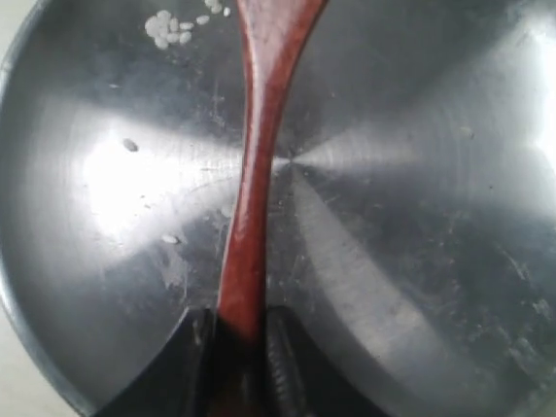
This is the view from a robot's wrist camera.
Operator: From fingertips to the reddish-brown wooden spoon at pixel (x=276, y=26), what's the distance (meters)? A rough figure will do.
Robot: 0.07
